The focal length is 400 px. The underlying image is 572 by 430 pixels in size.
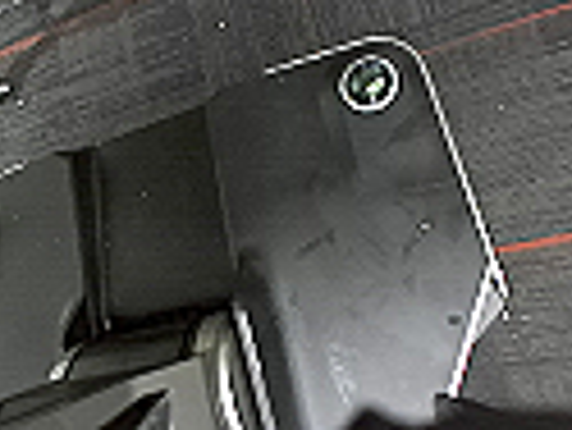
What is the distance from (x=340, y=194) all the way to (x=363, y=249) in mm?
58

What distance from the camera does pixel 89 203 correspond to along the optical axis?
1.597 feet

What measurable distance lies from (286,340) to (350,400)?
7.7 centimetres

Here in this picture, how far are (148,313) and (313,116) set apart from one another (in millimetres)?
289

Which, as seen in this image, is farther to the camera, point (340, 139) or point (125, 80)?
point (125, 80)

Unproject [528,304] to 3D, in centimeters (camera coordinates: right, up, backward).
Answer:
(36.5, -13.6, -64.8)

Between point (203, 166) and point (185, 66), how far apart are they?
34.9cm

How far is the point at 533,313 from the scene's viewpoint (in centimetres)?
64.7

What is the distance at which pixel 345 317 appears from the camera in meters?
0.384

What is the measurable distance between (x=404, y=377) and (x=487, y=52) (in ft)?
1.734

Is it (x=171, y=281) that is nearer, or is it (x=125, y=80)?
(x=171, y=281)

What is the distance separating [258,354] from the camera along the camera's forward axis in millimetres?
365

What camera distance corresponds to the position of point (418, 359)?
37.0cm

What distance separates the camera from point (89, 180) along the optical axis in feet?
1.635

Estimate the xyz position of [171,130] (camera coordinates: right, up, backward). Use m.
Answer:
(-0.148, 0.109, -0.503)

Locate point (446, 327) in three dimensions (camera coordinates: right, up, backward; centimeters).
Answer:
(14.0, -9.9, -36.9)

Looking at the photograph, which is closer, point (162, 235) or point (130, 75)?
point (162, 235)

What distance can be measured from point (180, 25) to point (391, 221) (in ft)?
1.915

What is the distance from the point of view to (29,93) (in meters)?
0.786

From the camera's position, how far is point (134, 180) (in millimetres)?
497

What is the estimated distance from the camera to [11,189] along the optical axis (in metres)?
0.489
